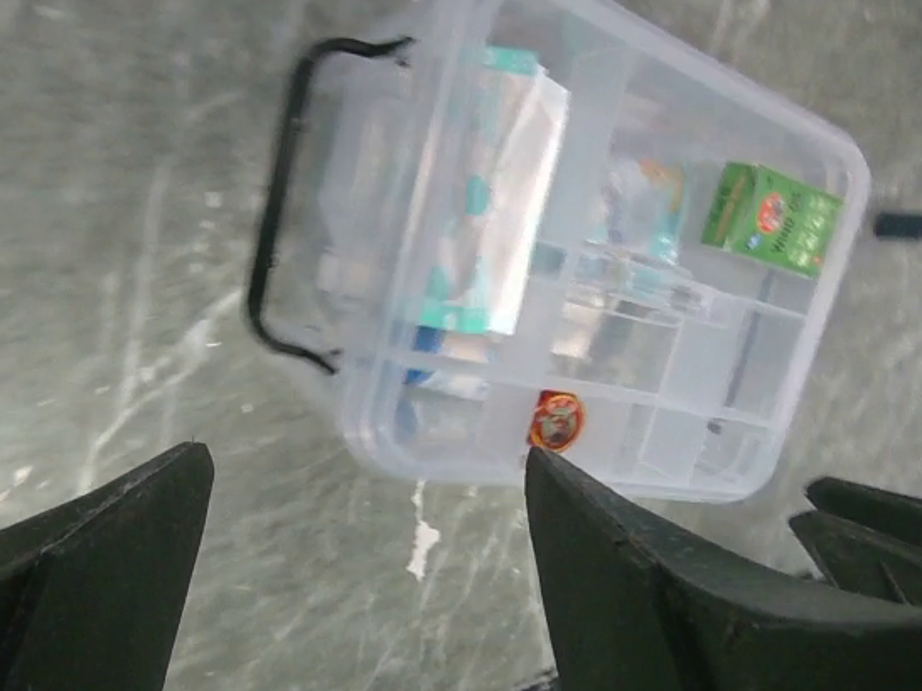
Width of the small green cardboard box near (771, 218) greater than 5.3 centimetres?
No

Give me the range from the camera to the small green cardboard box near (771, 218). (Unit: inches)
About 10.1 inches

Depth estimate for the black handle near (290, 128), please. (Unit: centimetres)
About 29.3 centimetres

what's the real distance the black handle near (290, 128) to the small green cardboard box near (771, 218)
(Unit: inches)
About 8.0 inches

